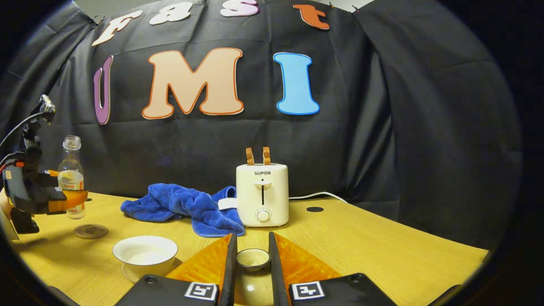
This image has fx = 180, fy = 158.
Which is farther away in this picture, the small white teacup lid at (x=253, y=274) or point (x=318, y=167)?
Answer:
Point (x=318, y=167) is farther.
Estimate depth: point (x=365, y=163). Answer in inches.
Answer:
I'd estimate 25.8 in.
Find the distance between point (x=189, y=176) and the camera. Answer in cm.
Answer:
Maybe 62.3 cm.
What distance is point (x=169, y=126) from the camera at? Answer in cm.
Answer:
Approximately 59.0 cm.
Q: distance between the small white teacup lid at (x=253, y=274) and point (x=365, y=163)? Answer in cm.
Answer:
Straight line: 67.8 cm.
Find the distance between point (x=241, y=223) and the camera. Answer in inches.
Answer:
Maybe 15.5 in.
